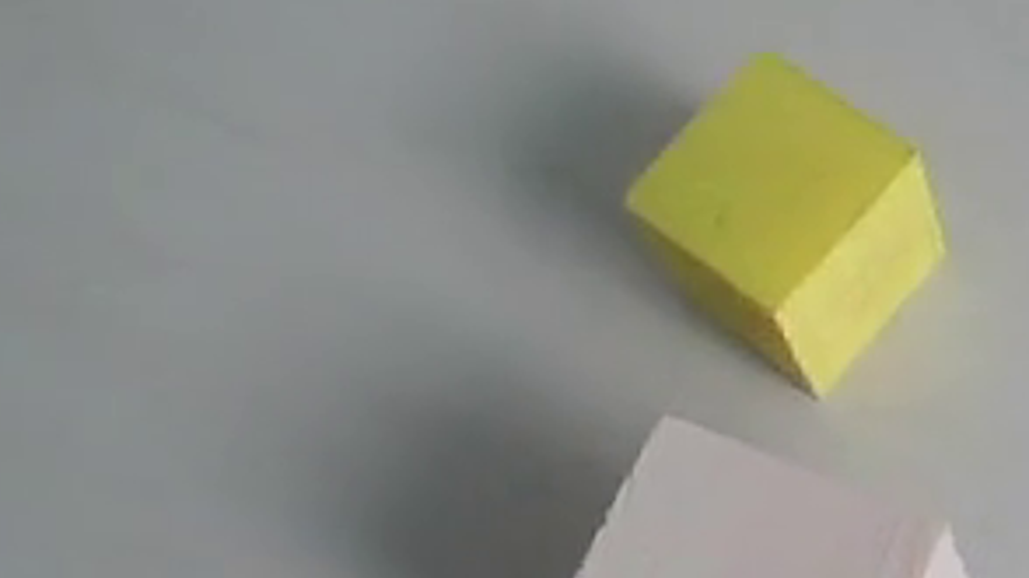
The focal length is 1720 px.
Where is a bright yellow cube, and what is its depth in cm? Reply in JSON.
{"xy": [785, 204], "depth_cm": 47.2}
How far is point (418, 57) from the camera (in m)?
0.604
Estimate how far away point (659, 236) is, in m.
0.488
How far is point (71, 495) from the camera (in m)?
0.575
